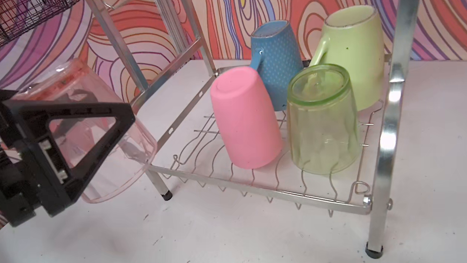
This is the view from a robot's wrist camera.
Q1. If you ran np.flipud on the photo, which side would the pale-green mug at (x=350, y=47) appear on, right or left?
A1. right

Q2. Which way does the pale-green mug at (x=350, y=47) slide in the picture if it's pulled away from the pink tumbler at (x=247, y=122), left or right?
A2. right

